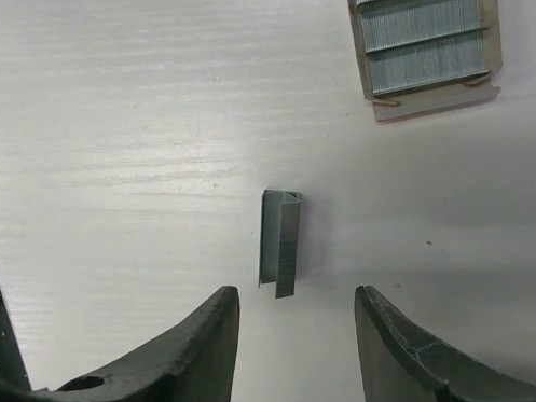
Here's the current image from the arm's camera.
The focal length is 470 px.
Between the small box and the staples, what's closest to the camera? the small box
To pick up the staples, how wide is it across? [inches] 0.5 inches
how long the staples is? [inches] 1.4 inches
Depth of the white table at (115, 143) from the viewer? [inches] 6.5 inches
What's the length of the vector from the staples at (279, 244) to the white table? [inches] 2.7 inches
